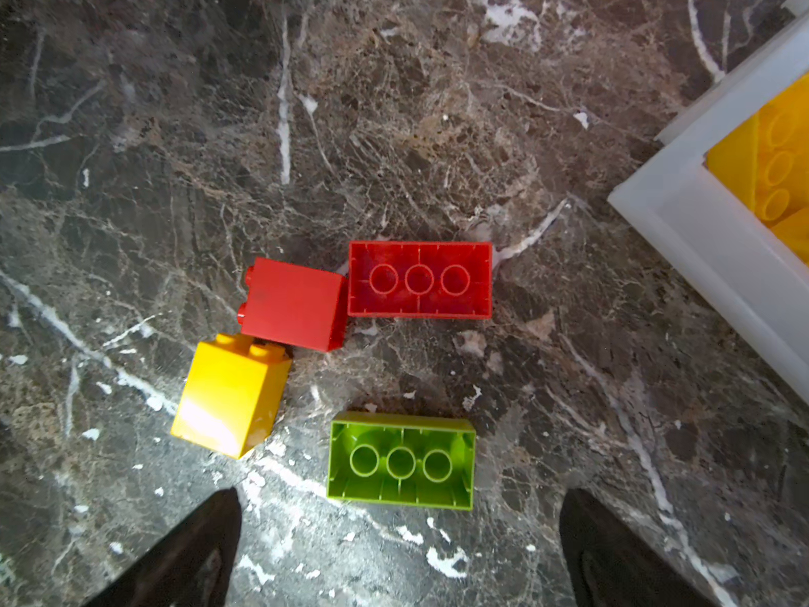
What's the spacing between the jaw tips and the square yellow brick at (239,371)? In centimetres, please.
Measured at the fingertips, my distance to the square yellow brick at (239,371) is 8.7 cm.
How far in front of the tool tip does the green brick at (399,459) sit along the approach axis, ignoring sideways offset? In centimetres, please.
To be level with the green brick at (399,459), the gripper must still advance 4.9 cm.
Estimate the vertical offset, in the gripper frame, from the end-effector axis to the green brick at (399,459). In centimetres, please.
For the arm to point straight at the green brick at (399,459), its up/down shift in the gripper frame is 3.9 cm down.
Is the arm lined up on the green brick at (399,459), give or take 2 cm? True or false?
False
